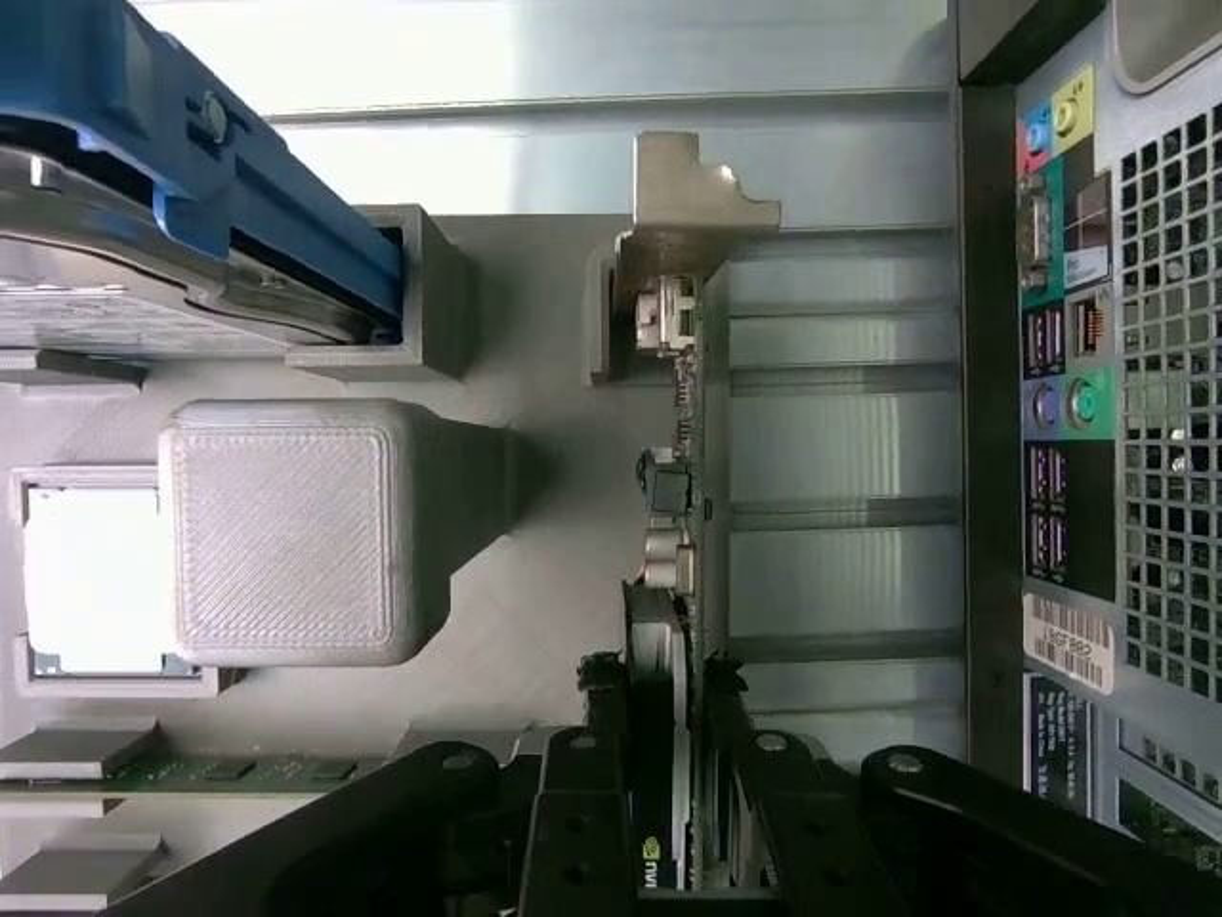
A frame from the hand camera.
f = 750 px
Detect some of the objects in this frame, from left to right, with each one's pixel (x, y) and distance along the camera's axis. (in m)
gray plastic block: [41, 807], 0.198 m
gray plastic block: [65, 363], 0.190 m
gray plastic block: [90, 874], 0.209 m
gray plastic block: [98, 747], 0.205 m
gray plastic block: [178, 681], 0.208 m
gray plastic block: [308, 532], 0.077 m
gray plastic block: [440, 331], 0.191 m

